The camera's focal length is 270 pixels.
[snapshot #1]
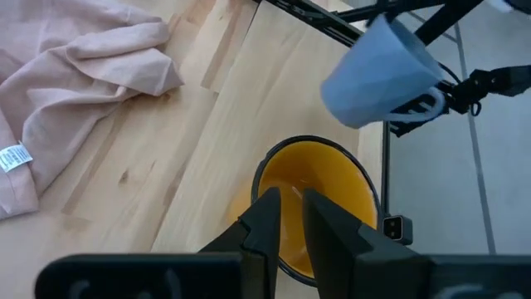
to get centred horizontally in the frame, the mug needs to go left.
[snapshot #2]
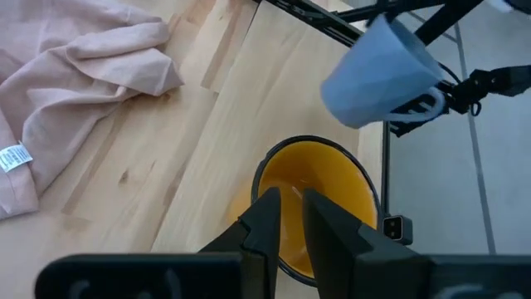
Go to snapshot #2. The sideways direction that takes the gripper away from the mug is left.
